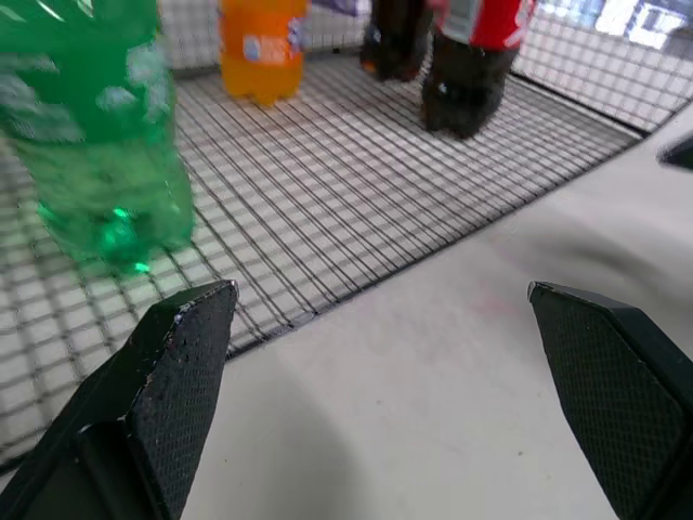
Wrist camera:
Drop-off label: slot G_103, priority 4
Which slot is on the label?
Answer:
G_103
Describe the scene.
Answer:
Several plastic bottles of drink stand in a dark wire mesh basket or rack on a pale surface. Two black gripper fingers with textured pads reach in from the bottom corners. The gripper is open, with nothing held between its fingers.
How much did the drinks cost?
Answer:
Can't tell from the photo.
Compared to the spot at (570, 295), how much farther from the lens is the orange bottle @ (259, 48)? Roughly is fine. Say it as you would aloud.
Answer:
Two hundred four millimetres
